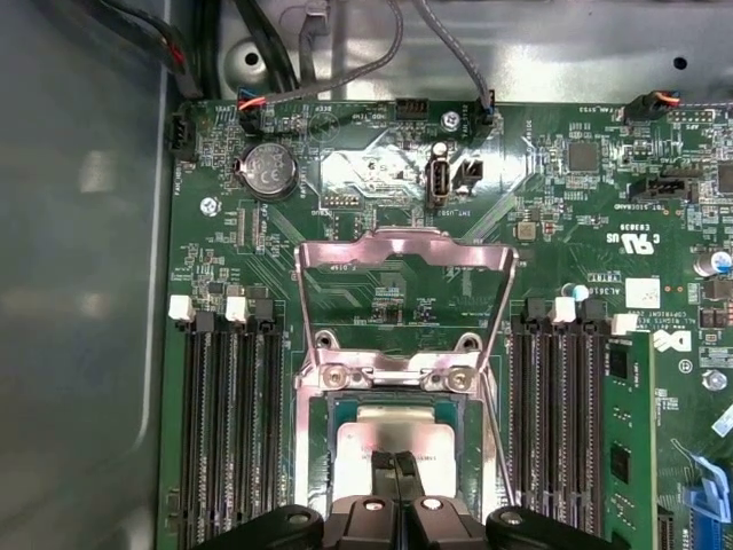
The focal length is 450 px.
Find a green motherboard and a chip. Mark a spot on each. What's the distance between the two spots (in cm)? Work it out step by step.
Green motherboard: pixel (609, 209), depth: about 17.5 cm
Chip: pixel (581, 154), depth: about 17.7 cm
Offset across the image: about 2.4 cm
Depth offset = 17.7 - 17.5 = 0.2 cm
Total distance = sqrt(offset across the image^2 + depth offset^2) = sqrt(2.4^2 + 0.2^2) = 2.4 cm
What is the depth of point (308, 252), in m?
0.125
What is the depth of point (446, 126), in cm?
17.9
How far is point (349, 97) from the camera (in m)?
0.194
